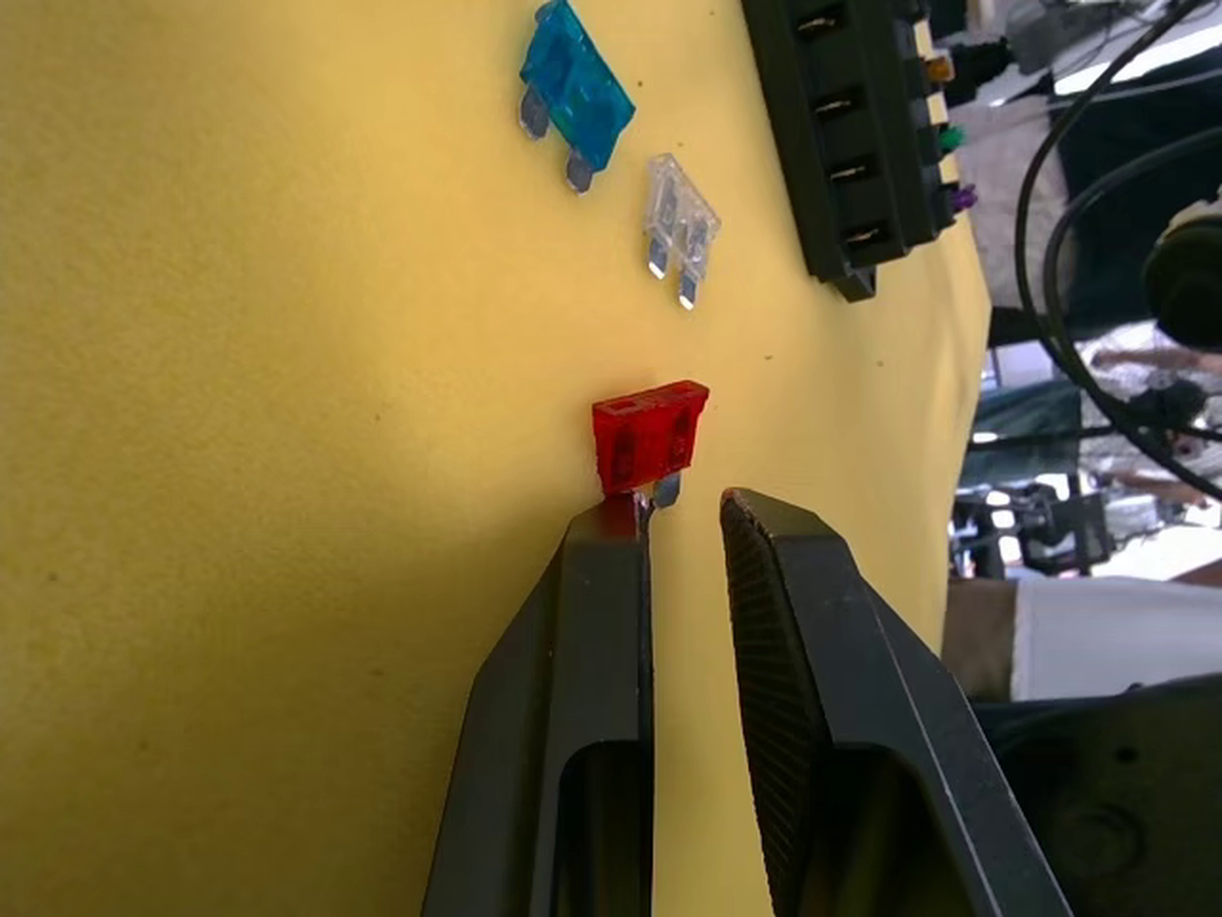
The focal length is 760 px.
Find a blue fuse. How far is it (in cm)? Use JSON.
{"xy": [575, 109], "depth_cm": 10.3}
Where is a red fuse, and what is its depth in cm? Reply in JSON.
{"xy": [650, 436], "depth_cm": 10.2}
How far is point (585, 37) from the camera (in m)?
0.102
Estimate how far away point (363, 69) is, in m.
0.076
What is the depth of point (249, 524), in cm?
6.1
